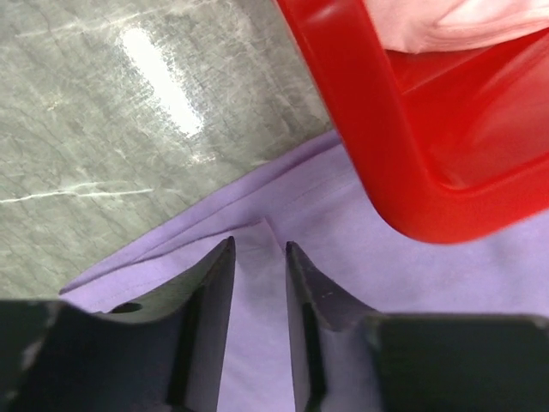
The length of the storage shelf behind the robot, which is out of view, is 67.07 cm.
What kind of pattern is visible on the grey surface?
Marble-like mottling with pale veins
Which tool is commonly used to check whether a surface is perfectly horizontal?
A spirit level
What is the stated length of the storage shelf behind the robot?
67.07 cm
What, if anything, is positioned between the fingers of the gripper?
Part of a folded purple cloth
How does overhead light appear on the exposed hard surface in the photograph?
It appears as a bright, elongated white reflection on the glossy surface.
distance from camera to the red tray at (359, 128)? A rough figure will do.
7 centimeters.
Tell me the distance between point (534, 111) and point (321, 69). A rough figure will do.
7 centimeters.
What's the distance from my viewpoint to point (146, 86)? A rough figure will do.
14 centimeters.
